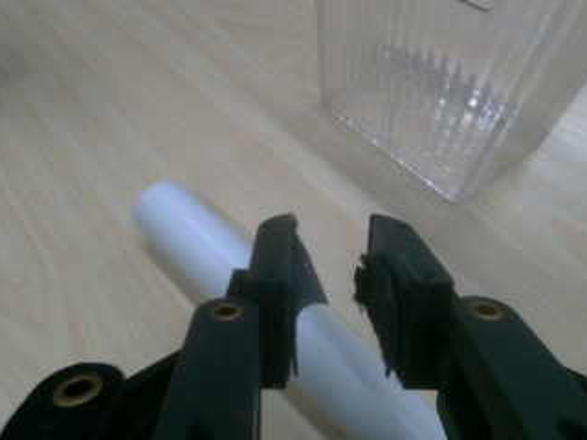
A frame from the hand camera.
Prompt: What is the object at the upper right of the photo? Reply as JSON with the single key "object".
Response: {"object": "clear plastic container"}

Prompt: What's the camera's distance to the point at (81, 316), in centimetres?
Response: 16.0 cm

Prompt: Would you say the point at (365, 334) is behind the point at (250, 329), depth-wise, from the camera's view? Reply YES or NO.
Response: YES

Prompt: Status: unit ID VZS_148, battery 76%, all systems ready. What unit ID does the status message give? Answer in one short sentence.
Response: The unit ID is VZS_148.

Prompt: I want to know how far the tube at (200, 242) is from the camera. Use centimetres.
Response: 15.2 cm

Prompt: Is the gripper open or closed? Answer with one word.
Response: Open

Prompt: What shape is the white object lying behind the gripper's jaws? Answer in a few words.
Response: A long cylinder

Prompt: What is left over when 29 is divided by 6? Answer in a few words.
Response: A remainder of 5

